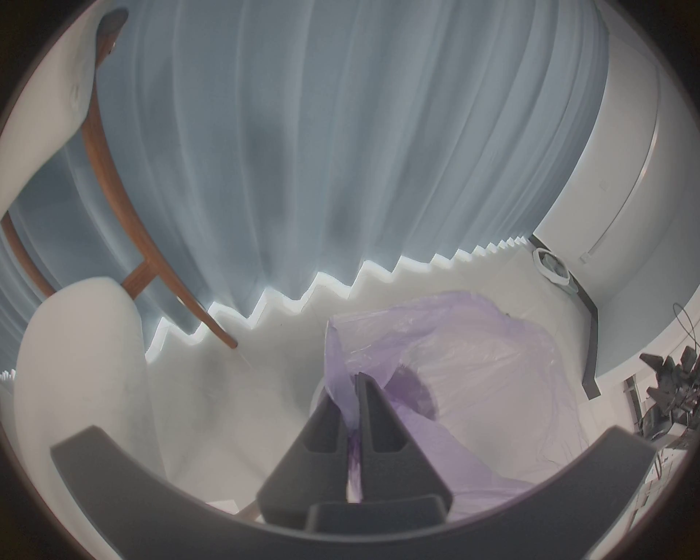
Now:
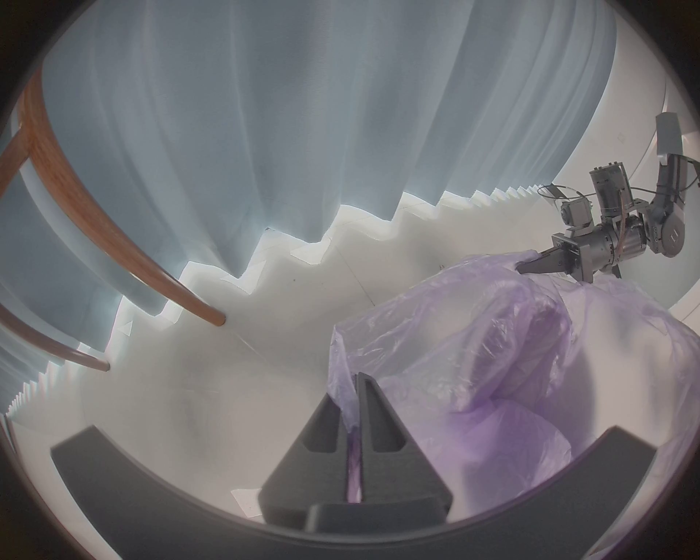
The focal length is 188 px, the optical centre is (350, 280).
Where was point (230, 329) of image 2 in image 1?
[240, 351]
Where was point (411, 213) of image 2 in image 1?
[374, 276]
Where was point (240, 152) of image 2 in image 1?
[252, 250]
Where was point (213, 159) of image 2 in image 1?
[237, 258]
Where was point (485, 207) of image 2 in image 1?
[444, 270]
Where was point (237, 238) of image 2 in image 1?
[248, 296]
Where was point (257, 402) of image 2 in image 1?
[249, 395]
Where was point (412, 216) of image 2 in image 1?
[375, 280]
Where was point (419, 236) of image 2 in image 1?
[374, 298]
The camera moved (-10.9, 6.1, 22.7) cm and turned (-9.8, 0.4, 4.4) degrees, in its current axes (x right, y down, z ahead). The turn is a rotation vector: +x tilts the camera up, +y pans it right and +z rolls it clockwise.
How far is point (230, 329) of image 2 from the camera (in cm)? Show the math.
Same point in image 1: (240, 351)
Lens distortion: too large to triangulate
Depth by eye ~ 32.7 cm
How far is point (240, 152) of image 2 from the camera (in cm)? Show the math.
Same point in image 1: (252, 250)
Lens distortion: too large to triangulate
Depth by eye ~ 24.0 cm
